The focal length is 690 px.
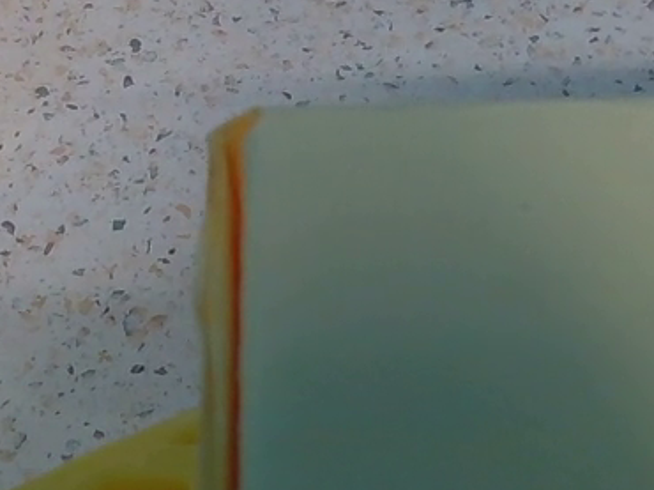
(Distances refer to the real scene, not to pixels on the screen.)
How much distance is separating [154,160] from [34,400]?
0.193 ft

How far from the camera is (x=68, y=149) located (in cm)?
16.0

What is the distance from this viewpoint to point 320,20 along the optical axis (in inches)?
6.95

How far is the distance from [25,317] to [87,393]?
0.022 meters

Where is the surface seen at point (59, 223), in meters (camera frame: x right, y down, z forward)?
(-0.061, -0.005, 0.151)

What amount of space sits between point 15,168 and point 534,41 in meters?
0.132

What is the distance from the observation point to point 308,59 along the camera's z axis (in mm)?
171

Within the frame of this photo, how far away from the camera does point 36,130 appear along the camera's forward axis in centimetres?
16.2

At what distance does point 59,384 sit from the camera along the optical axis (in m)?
0.137

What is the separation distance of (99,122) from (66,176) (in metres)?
0.016

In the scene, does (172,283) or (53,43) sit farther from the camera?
(53,43)

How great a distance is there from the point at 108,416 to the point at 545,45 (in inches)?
5.27

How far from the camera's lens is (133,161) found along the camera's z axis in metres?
0.158

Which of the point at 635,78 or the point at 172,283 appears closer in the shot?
the point at 172,283

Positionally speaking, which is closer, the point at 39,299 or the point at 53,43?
the point at 39,299

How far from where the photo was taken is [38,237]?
5.90 inches

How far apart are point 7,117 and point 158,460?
0.122 m

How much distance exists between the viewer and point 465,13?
17.8 cm

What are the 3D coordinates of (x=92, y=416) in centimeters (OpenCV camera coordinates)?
(-4.6, 3.4, 13.4)

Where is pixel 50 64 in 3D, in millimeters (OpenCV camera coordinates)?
(-72, -47, 170)

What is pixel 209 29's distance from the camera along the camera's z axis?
175 mm
